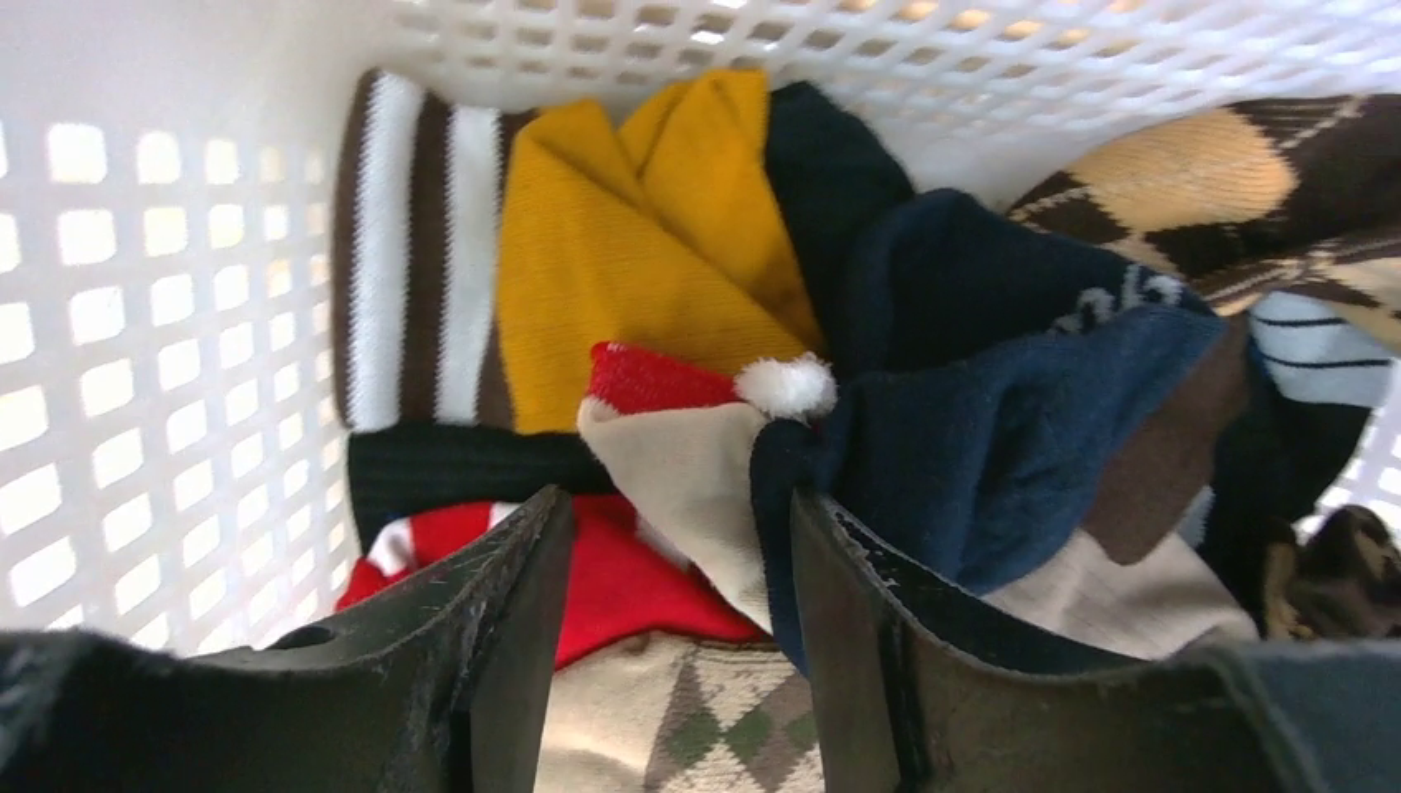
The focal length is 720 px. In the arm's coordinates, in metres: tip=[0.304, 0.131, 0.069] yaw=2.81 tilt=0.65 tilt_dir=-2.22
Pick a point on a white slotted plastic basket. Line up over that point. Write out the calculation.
White slotted plastic basket: at (99, 331)
Where the gripper would land: (682, 499)
Gap right in the picture ≈ -0.086 m
Gap up in the picture ≈ 0.042 m
Picture right, in the arm's axes = (cos(yaw), sin(yaw)) = (cos(2.81), sin(2.81)) = (-0.946, 0.326)
Picture up, in the arm's axes = (-sin(yaw), cos(yaw)) = (-0.326, -0.946)
Move = gap right · picture right + gap up · picture up = -0.086 · (-0.946, 0.326) + 0.042 · (-0.326, -0.946) = (0.068, -0.068) m
New position = tip + move = (0.304, 0.131) + (0.068, -0.068) = (0.372, 0.063) m
Length of the move = √(0.068² + (-0.068)²) = 0.096 m
Lined up before the move (within 0.02 m)? 0.096 ≥ 0.02, so no
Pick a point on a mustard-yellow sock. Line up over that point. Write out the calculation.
Mustard-yellow sock: at (628, 265)
Where the gripper would land: (682, 499)
Gap right in the picture ≈ -0.008 m
Gap up in the picture ≈ 0.047 m
Picture right, in the arm's axes = (cos(yaw), sin(yaw)) = (cos(2.81), sin(2.81)) = (-0.946, 0.326)
Picture up, in the arm's axes = (-sin(yaw), cos(yaw)) = (-0.326, -0.946)
Move = gap right · picture right + gap up · picture up = -0.008 · (-0.946, 0.326) + 0.047 · (-0.326, -0.946) = (-0.008, -0.047) m
New position = tip + move = (0.304, 0.131) + (-0.008, -0.047) = (0.296, 0.084) m
Length of the move = √((-0.008)² + (-0.047)²) = 0.048 m
Lined up before the move (within 0.02 m)? 0.048 ≥ 0.02, so no
